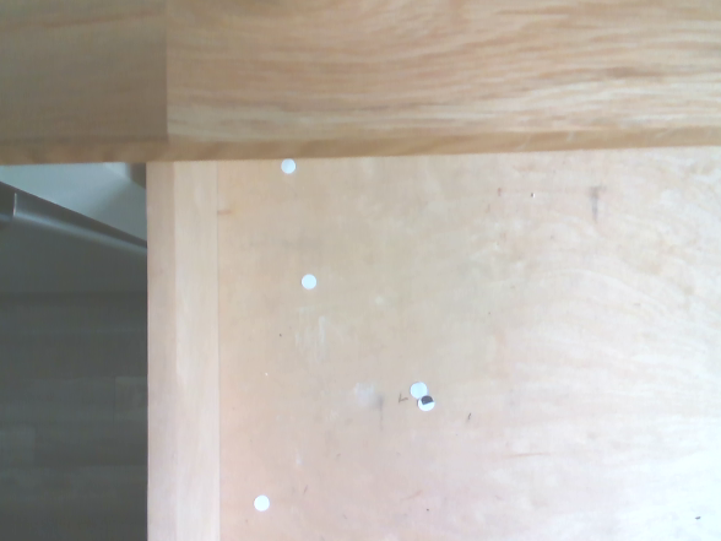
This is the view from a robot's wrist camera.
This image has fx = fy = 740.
The surface at 676,470 is at a depth of thirty-nine centimetres.
Looking through the camera, the surface at 421,488 is about thirty-nine centimetres away.
The straight-line distance between the surface at 683,176 and the surface at 568,74 is twenty-one centimetres.
The surface at 421,488 lies at a distance from the surface at 673,454 of about thirteen centimetres.
The direct distance between the surface at 676,470 and the surface at 221,295 works out to twenty-six centimetres.
Between the surface at 221,295 and the surface at 568,74, the one closer to the camera is the surface at 568,74.
